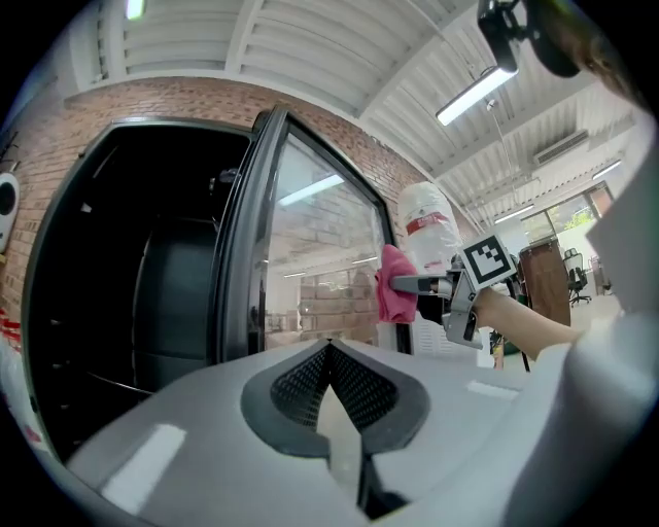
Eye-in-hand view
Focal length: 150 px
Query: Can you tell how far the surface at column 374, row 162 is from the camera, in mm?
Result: Measured from the camera, the surface at column 374, row 162 is 1172 millimeters away.
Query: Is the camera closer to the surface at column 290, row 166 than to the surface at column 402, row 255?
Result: yep
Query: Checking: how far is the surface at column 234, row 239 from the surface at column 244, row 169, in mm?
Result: distance from the surface at column 234, row 239 to the surface at column 244, row 169 is roughly 79 millimeters
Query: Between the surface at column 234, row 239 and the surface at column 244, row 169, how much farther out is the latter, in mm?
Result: The distance from the camera to the surface at column 244, row 169 exceeds that to the surface at column 234, row 239 by 24 millimeters.
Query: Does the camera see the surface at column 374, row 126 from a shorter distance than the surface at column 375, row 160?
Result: nope
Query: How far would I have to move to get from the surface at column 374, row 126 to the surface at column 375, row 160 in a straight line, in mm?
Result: The surface at column 374, row 126 and the surface at column 375, row 160 are 787 millimeters apart.
